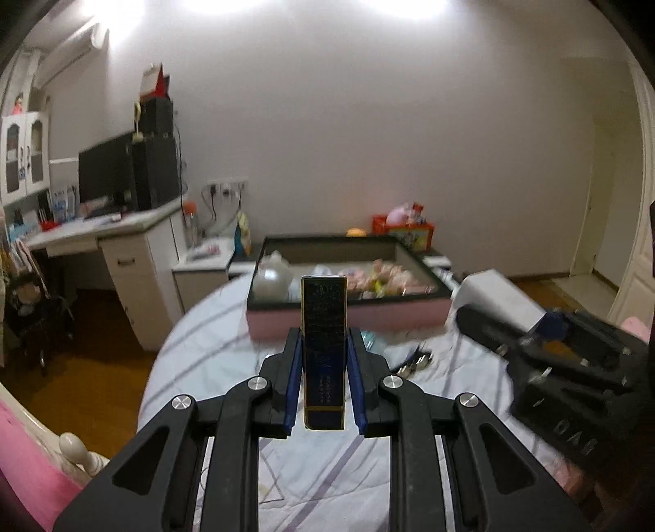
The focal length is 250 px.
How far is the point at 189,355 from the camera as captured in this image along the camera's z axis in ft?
0.895

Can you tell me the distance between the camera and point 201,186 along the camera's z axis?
1.299 m

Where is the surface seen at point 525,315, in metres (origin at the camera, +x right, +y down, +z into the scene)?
(0.112, 0.025, 0.103)

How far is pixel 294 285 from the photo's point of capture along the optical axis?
37.0 cm

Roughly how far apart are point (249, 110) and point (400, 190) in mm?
1002

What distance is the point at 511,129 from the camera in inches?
49.98

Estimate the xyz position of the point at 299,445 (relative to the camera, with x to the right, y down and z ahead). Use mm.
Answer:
(-19, 155, 183)

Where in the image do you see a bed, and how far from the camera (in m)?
(229, 340), 0.305 m

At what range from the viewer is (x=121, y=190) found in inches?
41.88

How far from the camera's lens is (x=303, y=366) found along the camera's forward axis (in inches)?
4.25

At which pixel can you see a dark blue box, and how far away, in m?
(324, 352), 0.108 m

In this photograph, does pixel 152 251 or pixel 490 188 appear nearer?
pixel 152 251

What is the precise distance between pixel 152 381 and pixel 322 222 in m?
1.332

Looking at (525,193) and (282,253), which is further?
(525,193)

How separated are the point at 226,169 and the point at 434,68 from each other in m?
1.439

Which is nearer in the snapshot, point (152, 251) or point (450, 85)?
point (152, 251)

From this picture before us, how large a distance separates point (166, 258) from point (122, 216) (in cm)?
34.4

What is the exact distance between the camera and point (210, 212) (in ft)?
4.453

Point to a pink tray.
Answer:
(352, 317)

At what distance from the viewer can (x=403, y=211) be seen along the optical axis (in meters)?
1.330
